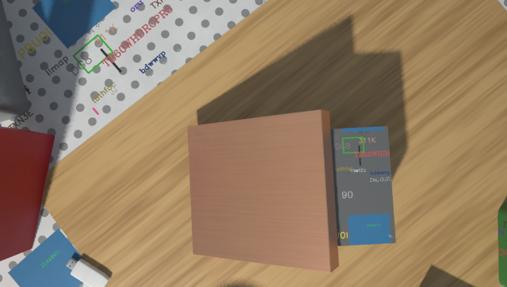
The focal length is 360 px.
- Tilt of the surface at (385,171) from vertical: 90 deg
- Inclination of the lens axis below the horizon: 87 deg
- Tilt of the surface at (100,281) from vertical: 88 deg
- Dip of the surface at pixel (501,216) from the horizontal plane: 90 deg
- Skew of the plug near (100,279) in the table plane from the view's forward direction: 58 deg
